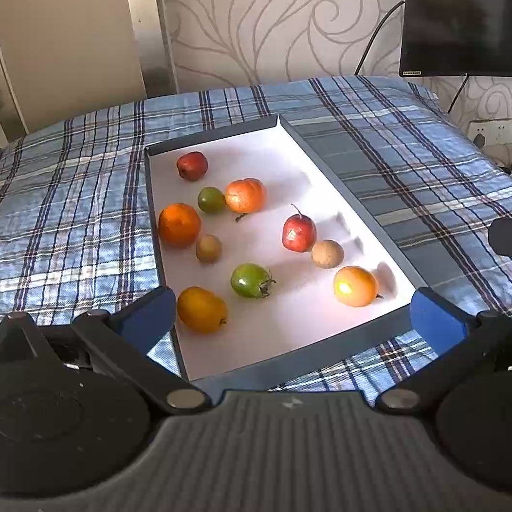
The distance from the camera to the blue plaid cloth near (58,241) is 34.5 cm.
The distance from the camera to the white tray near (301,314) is 27.3 cm.
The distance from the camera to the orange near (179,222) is 31.2 cm.
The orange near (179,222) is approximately 3.9 cm in width.
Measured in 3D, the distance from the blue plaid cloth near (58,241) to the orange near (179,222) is 16.7 cm.
